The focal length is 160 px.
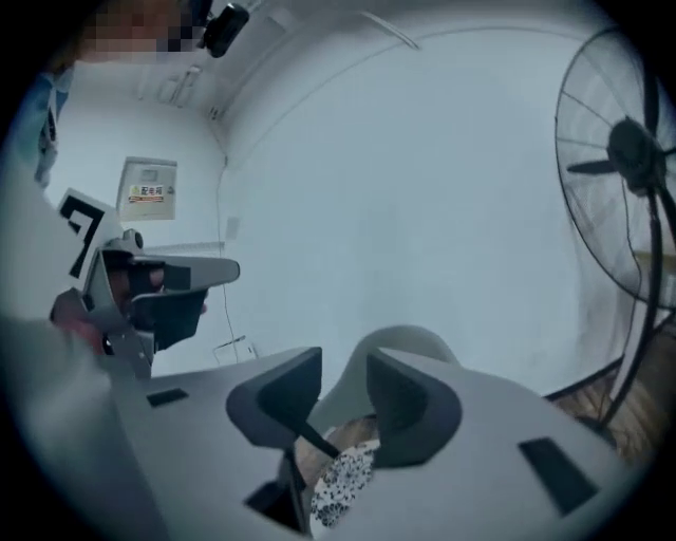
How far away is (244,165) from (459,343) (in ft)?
6.429

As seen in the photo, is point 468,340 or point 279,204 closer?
point 468,340

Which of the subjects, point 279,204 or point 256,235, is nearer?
point 279,204

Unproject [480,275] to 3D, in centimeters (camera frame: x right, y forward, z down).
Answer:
(55.3, 52.8, 2.7)

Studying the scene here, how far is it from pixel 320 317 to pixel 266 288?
19.91 inches

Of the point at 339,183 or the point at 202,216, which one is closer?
the point at 339,183

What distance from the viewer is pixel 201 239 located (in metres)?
1.018

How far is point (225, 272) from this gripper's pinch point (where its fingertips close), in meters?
0.136

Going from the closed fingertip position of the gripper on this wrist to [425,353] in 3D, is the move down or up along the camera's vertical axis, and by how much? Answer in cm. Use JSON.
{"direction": "down", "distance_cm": 17.6}

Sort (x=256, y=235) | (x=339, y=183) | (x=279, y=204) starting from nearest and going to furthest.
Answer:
1. (x=339, y=183)
2. (x=279, y=204)
3. (x=256, y=235)

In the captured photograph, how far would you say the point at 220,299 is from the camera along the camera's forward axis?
1.088 meters

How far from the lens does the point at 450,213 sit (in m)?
0.558

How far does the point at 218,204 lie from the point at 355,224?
4.299 feet

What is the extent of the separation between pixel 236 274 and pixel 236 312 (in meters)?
1.319

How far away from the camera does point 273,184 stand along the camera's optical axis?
0.985 m

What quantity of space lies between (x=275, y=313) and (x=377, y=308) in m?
0.781

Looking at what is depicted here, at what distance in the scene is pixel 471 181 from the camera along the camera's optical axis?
1.622 feet

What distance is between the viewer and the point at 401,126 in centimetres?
57.6

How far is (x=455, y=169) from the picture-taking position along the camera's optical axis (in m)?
0.515

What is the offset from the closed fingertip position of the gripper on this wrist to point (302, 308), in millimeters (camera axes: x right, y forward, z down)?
(-251, 871, 198)

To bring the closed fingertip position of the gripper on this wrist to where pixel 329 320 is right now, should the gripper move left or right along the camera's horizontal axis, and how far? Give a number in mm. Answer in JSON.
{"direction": "left", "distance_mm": 75}

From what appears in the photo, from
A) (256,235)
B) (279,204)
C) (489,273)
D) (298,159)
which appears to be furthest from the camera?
(256,235)

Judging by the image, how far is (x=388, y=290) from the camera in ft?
2.363

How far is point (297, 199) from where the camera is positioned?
0.900m

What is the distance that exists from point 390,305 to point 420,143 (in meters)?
0.761

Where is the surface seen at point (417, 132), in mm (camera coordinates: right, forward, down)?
(337, 552, -616)

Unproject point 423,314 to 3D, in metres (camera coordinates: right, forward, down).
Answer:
(0.358, 0.657, 0.206)
